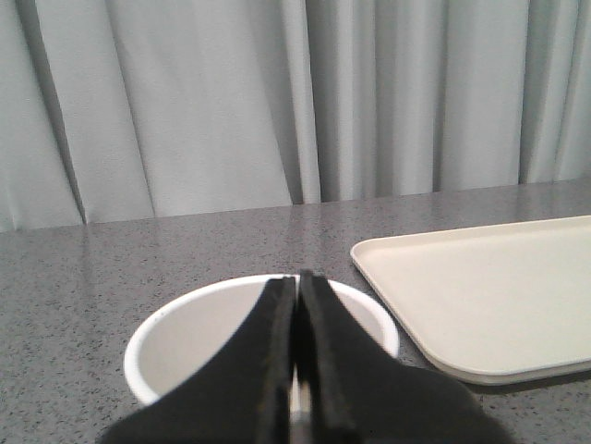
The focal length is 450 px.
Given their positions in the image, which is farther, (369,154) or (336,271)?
(369,154)

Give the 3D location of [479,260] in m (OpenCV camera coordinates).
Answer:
(0.169, 0.054, 0.421)

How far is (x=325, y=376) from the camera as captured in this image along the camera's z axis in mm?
69

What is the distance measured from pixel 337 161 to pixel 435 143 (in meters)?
0.157

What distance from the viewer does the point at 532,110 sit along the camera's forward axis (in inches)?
27.14

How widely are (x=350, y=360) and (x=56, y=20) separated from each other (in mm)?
581

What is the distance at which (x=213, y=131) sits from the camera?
1.988 feet

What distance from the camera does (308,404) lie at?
84 millimetres

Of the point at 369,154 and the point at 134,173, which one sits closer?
the point at 134,173

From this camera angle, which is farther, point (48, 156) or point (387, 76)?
point (387, 76)

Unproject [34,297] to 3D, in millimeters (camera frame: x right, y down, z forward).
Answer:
(-231, 85, 404)

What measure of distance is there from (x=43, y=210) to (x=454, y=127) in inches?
23.33

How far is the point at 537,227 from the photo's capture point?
0.477m

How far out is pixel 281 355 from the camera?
7.7 centimetres

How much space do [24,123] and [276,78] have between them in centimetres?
31.8

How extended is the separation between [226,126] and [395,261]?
0.302 metres

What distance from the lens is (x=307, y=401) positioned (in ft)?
0.278

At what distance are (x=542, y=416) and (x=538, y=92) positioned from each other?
1.871ft

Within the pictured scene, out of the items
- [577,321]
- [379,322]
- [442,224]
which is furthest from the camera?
[442,224]

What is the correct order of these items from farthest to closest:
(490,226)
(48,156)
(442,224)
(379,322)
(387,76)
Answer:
(387,76) > (48,156) > (442,224) > (490,226) > (379,322)

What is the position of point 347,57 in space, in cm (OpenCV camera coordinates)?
(7.0, -19.5, 61.9)

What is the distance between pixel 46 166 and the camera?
0.572m

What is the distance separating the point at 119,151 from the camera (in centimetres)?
58.1
